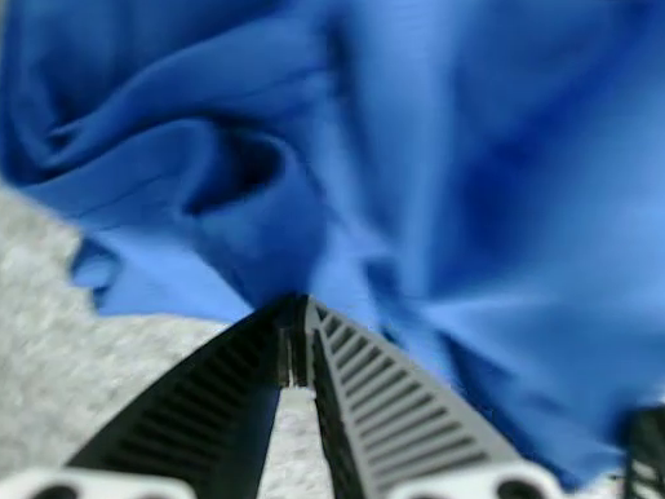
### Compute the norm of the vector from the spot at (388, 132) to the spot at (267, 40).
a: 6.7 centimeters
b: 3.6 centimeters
b

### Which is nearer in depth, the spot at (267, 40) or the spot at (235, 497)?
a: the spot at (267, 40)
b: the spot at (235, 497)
b

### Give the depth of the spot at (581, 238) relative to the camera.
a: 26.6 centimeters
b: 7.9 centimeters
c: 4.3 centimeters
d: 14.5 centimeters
d

